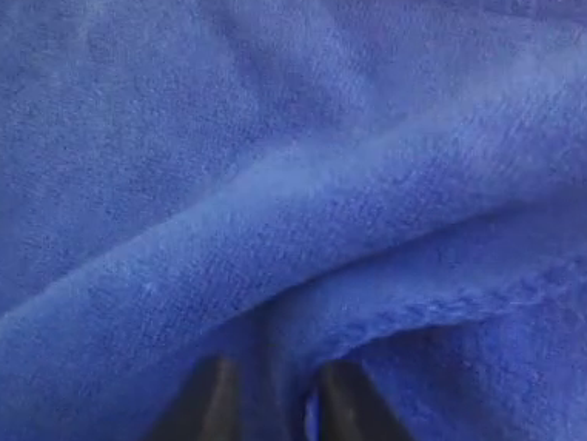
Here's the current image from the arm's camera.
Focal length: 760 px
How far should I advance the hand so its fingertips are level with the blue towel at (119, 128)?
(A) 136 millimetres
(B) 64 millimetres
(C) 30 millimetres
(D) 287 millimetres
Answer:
(B)
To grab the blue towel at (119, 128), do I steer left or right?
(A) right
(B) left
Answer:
(B)
